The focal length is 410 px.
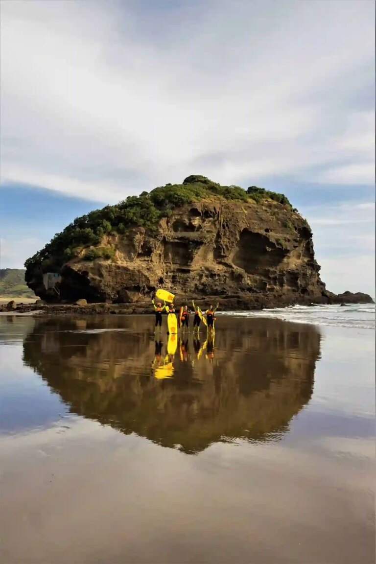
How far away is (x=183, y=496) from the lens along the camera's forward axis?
3570mm

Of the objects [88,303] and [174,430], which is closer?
[174,430]

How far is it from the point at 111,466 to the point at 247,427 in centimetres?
208

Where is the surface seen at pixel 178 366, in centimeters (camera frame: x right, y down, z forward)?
(-23, 208, 1012)

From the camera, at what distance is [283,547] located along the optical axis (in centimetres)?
291

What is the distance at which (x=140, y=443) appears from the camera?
15.7 ft

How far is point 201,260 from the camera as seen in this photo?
54.3 m

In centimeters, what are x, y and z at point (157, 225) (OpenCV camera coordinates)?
(-372, -682, 5034)

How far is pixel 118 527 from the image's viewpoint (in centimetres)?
307

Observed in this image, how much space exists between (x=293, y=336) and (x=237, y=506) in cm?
1440

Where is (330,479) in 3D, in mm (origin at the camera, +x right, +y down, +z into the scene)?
(1370, 1892, 3973)

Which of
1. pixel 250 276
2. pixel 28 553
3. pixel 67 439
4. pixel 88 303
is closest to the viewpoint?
pixel 28 553

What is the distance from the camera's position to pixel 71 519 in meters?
3.17

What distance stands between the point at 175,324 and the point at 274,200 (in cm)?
5246

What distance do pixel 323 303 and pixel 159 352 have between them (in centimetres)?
4895

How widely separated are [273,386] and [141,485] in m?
4.80

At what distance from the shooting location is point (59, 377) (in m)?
8.61

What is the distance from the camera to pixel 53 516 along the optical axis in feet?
10.5

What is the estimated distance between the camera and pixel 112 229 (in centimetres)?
4822

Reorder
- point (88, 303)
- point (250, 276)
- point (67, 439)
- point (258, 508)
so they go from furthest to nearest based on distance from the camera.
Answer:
1. point (250, 276)
2. point (88, 303)
3. point (67, 439)
4. point (258, 508)

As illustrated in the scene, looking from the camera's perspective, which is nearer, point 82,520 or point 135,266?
point 82,520

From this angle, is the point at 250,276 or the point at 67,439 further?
the point at 250,276

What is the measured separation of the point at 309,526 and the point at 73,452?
8.30 feet
